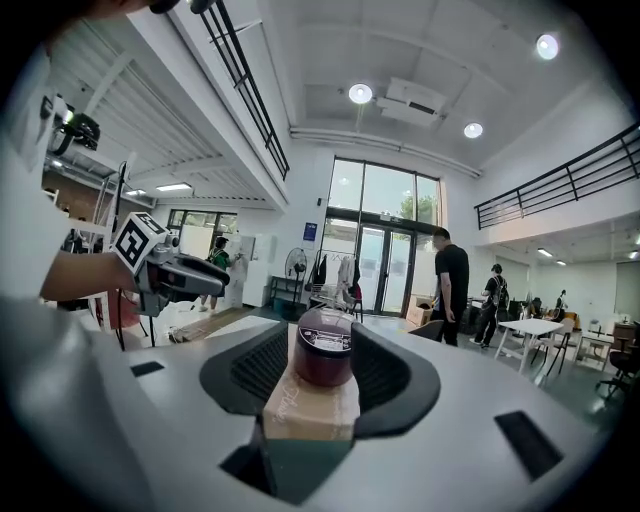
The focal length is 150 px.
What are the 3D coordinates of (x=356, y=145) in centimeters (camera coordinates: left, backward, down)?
(-105.8, -392.4, -315.9)

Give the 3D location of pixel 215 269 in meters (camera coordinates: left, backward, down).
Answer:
(0.199, -0.252, 0.035)

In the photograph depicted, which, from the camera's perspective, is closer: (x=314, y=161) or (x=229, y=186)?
(x=229, y=186)

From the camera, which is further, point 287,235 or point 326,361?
point 287,235

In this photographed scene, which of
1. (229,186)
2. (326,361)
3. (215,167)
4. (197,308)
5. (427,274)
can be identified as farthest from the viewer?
(427,274)

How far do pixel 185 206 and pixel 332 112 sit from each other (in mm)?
5760

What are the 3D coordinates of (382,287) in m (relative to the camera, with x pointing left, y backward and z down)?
(-1.651, -3.844, 0.974)

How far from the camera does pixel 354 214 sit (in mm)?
3990

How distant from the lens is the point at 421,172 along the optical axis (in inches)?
159.90

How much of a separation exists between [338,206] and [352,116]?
9.735 ft

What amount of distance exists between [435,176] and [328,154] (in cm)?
358.8

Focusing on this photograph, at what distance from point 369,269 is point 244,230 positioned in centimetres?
355.9

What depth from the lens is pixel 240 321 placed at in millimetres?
865

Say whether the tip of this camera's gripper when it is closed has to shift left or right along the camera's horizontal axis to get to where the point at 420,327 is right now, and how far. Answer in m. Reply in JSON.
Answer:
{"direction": "right", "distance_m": 0.880}

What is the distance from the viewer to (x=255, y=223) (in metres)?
3.89

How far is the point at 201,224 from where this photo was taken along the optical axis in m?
4.22

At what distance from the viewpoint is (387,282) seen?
152.12 inches

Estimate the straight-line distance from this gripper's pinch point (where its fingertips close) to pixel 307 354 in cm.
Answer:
43.1

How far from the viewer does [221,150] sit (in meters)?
1.52

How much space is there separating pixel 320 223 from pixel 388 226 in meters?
1.88

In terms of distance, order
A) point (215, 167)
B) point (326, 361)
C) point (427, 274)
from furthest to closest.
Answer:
point (427, 274), point (215, 167), point (326, 361)

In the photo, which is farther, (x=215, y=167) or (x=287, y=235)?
(x=287, y=235)

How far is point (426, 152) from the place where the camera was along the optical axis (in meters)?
3.37

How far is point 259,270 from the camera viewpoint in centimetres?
327.9

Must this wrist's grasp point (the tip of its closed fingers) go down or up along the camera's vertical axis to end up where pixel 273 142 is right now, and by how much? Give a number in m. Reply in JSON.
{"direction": "up", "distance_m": 2.462}

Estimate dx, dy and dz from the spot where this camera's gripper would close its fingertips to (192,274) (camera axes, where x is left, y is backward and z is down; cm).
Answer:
(17.7, -7.1, -2.0)

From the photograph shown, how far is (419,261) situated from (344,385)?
4.37 m
